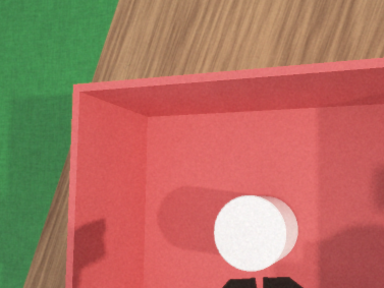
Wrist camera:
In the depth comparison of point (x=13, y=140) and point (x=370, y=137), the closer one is point (x=370, y=137).
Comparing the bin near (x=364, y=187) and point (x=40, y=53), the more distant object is point (x=40, y=53).
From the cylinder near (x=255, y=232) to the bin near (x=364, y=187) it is 2.9 inches.
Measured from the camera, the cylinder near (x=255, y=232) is 9.5 inches away.
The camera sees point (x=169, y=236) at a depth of 12.0 inches.
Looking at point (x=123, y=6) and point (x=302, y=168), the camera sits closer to point (x=302, y=168).
